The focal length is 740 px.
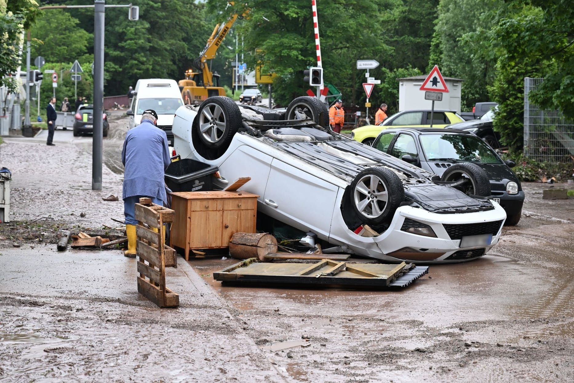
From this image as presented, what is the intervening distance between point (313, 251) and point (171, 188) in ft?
7.59

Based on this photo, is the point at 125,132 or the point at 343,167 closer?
the point at 343,167

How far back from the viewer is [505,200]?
12.0 meters

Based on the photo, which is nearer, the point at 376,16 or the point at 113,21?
the point at 376,16

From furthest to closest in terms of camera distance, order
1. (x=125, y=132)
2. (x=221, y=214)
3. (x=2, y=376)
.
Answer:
(x=125, y=132) → (x=221, y=214) → (x=2, y=376)

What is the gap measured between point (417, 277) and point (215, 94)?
30.8 m

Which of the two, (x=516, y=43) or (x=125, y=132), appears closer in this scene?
(x=516, y=43)

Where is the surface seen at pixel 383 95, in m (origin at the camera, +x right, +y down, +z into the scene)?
(6.62, -6.60, 50.91)

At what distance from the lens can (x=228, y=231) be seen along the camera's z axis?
9.46 meters

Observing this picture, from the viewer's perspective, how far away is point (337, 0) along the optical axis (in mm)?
36906

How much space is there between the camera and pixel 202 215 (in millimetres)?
9250

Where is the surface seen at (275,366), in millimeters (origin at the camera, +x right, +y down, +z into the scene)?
(-77, 1193, 5043)

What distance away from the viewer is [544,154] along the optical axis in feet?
69.2

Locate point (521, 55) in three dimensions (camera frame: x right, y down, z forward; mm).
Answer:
(4946, -2858, 15594)

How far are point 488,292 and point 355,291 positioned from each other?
4.41 ft

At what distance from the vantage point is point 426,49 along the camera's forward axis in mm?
56750

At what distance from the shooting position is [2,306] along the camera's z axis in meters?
6.32

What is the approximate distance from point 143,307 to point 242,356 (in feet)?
5.59

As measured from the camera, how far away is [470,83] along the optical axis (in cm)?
4253

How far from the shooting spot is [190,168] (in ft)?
35.6

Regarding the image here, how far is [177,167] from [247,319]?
4.80 m

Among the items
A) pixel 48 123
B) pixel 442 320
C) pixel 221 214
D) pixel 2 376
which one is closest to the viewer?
pixel 2 376

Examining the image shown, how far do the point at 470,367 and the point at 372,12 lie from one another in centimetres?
3531
